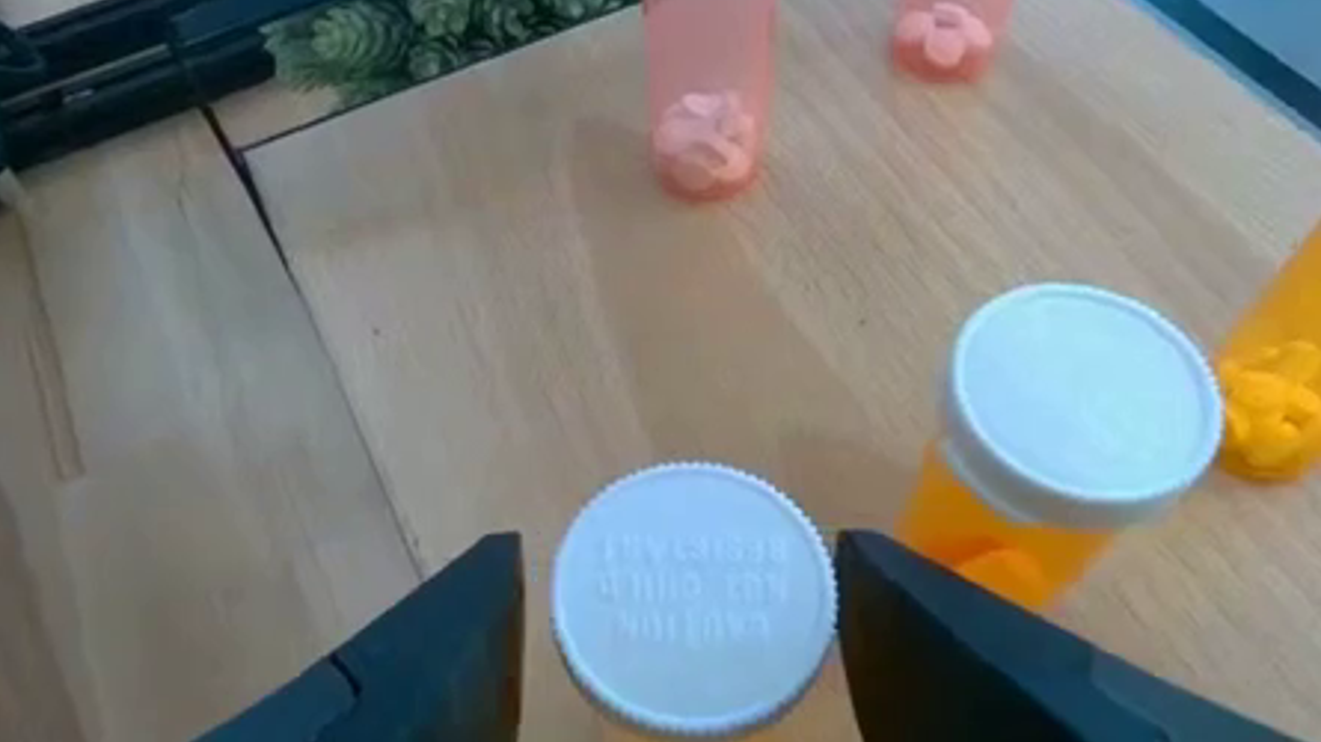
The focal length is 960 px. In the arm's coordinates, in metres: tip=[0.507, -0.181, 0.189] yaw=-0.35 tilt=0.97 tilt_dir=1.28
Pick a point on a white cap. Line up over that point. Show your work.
White cap: pixel (693, 577)
Going straight down, the gripper lands at: (695, 567)
Error right in the image ≈ -0.002 m
Error up in the image ≈ -0.010 m
Image right, in the arm's axes = (cos(yaw), sin(yaw)) = (cos(-0.35), sin(-0.35)) = (0.939, -0.343)
Image up, in the arm's axes = (-sin(yaw), cos(yaw)) = (0.343, 0.939)
Move = error right · image right + error up · image up = -0.002 · (0.939, -0.343) + (-0.010) · (0.343, 0.939) = (-0.005, -0.009) m
Target = tip + move = (0.507, -0.181) + (-0.005, -0.009) = (0.502, -0.190) m
Distance to move = √((-0.005)² + (-0.009)²) = 0.010 m
Already lined up (within 0.02 m)? 0.010 < 0.02, so yes
